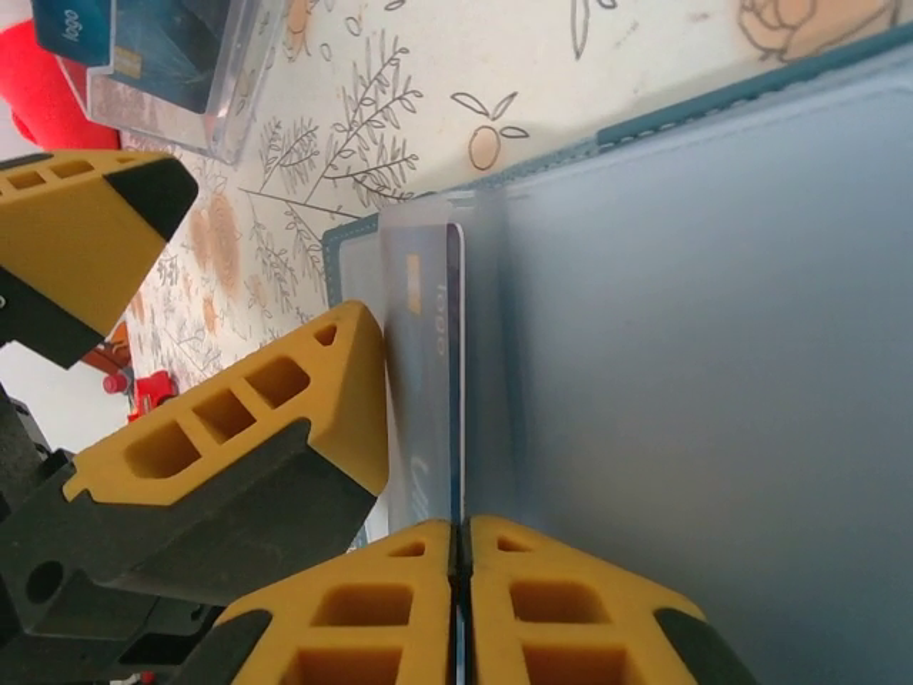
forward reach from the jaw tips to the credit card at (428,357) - 2.6 cm
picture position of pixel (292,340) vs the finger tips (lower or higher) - higher
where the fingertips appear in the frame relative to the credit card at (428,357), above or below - below
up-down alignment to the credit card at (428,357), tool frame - up: 2.2 cm
